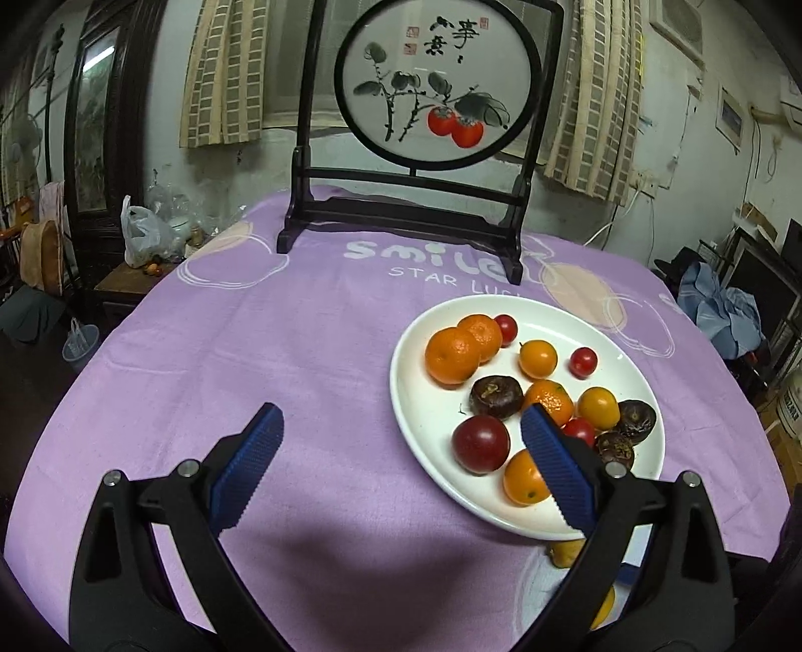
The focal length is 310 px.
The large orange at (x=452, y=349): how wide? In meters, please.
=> 0.044 meters
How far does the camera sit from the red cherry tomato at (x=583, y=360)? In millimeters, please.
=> 262 millimeters
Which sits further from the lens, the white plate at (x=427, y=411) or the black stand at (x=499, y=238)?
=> The black stand
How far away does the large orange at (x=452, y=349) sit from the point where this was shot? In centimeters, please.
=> 23.3 centimeters
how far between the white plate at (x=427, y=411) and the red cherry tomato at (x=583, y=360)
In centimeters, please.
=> 16.5 centimeters
